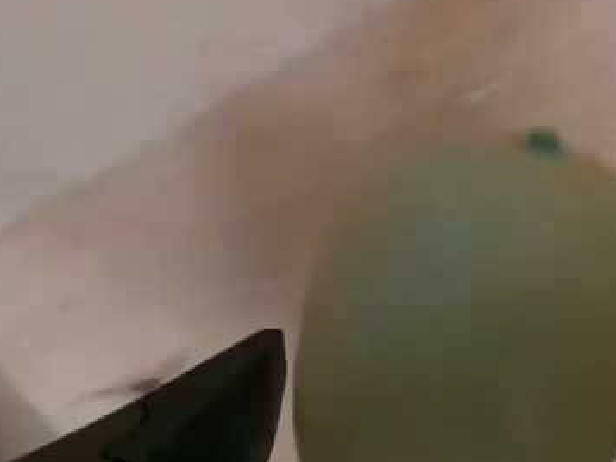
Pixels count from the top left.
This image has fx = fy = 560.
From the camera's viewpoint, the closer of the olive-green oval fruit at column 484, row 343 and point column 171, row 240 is the olive-green oval fruit at column 484, row 343.
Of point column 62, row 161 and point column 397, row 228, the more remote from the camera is point column 62, row 161.
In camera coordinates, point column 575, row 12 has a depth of 85 millimeters.
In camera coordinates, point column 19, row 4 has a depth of 108 millimeters.
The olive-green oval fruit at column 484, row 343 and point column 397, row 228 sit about 21 millimeters from each other.
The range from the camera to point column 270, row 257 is 119 millimeters.
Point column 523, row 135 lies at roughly 95 millimeters from the camera.
